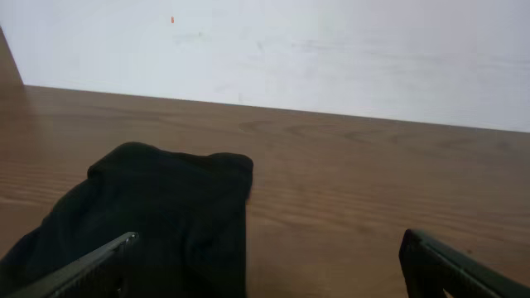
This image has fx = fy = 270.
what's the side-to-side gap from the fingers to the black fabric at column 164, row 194 Centering the tool tip on the black fabric at column 164, row 194 calls for a sideways translation of 11.3 cm to the left.
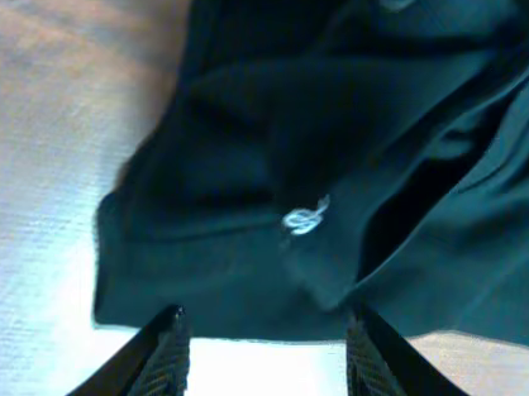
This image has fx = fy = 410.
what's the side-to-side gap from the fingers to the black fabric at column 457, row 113 Centering the tool tip on the black fabric at column 457, row 113 calls for a sideways translation of 7.0 cm to the right.
